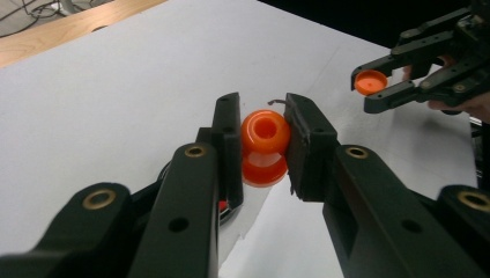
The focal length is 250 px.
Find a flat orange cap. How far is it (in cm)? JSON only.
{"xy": [370, 82], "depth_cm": 22.8}
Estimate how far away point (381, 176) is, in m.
0.06
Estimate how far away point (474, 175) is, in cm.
26.6
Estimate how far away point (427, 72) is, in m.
0.26
